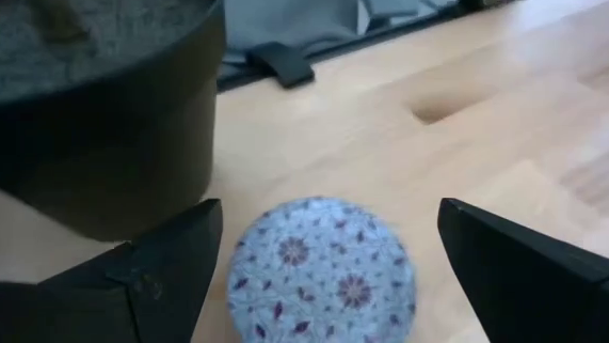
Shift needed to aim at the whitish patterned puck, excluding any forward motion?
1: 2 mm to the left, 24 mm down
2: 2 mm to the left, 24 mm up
1
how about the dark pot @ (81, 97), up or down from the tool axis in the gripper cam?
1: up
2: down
1
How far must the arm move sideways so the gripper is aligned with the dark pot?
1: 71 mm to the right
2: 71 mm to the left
2
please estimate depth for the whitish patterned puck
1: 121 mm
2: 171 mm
1
